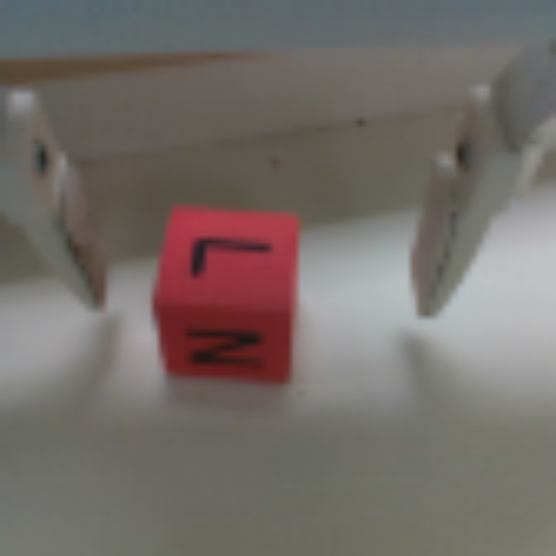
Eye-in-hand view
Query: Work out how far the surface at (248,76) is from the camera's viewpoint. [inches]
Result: ~9.4 inches.
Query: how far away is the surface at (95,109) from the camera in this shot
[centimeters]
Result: ~23.4 centimeters.
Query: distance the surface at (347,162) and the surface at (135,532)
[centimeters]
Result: ~14.8 centimeters.
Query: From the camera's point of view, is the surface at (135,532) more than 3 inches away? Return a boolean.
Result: True
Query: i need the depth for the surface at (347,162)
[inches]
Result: ~10.1 inches.
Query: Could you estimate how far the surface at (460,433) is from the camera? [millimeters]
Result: ~188 millimeters.
